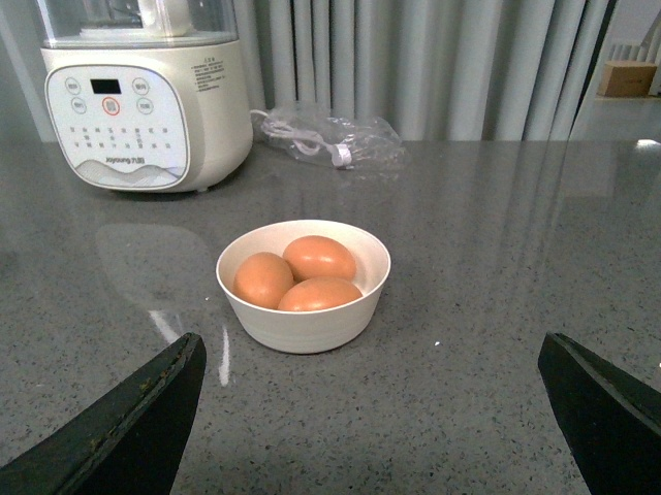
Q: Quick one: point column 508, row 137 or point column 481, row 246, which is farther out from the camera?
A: point column 508, row 137
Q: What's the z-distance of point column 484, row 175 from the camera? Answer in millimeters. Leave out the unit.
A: 552
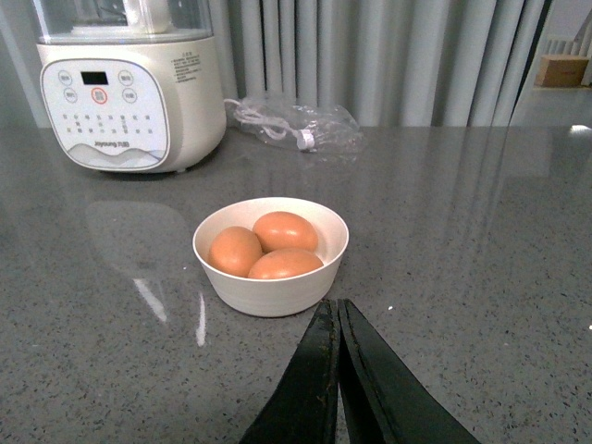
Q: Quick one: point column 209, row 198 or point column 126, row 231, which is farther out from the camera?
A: point column 209, row 198
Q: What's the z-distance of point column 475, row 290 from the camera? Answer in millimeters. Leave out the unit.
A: 293
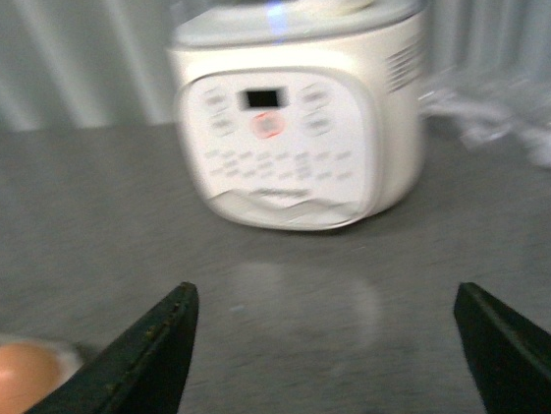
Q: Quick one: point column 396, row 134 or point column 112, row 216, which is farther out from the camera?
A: point column 112, row 216
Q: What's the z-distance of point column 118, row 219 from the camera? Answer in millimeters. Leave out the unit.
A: 440
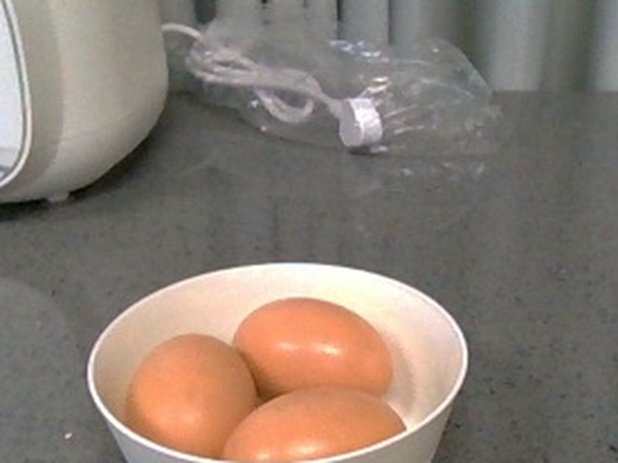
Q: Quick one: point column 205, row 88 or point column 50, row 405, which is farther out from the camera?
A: point column 205, row 88
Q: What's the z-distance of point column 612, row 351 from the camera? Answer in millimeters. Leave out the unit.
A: 361
